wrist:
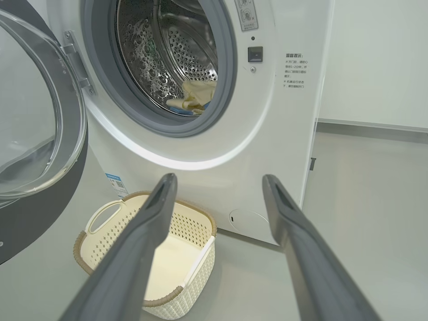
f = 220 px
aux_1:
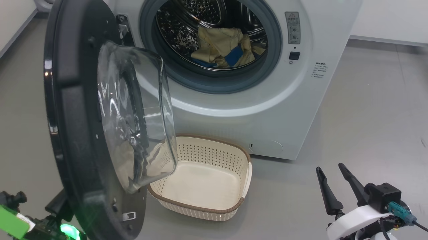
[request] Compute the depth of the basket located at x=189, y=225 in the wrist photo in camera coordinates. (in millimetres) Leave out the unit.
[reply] 530
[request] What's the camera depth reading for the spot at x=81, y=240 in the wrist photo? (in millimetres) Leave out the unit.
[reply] 438
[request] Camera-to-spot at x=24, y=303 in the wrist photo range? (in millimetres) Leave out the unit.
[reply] 477
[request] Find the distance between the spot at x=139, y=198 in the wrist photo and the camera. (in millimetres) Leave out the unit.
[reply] 546
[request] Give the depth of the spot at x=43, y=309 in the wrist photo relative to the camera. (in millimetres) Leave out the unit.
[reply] 466
